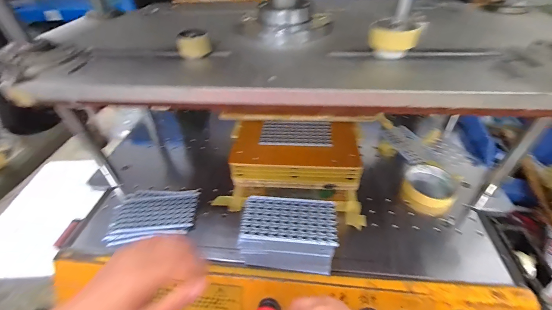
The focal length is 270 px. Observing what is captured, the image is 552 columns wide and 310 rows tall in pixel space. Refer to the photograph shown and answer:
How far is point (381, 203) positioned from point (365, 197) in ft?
0.09

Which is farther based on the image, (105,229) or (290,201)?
(105,229)

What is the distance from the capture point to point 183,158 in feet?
2.57

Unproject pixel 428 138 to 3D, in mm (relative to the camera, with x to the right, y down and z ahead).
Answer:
(317, -34, 554)

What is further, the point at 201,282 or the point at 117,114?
the point at 117,114

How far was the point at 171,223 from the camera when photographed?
0.41 m

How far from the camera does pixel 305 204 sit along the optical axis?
353 millimetres

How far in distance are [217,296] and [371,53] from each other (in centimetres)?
37.2

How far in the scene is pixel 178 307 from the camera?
0.24 m

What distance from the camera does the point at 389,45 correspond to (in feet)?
0.98

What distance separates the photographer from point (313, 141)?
423mm

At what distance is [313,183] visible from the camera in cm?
41.9

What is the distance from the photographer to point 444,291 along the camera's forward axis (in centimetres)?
33.6

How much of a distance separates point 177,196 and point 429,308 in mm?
403

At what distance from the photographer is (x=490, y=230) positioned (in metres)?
0.39

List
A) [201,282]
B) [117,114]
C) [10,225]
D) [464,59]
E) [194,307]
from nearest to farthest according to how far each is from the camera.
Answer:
[201,282] < [464,59] < [194,307] < [10,225] < [117,114]

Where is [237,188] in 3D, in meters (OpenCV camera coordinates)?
(-0.067, 0.060, 0.469)

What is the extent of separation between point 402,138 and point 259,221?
1.259ft

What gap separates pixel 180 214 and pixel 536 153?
68.7 centimetres

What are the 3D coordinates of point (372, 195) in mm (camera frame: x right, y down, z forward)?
(165, 70, 455)

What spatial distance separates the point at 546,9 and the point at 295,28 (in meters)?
0.38

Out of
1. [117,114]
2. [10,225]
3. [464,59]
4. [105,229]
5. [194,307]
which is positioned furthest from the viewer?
[117,114]
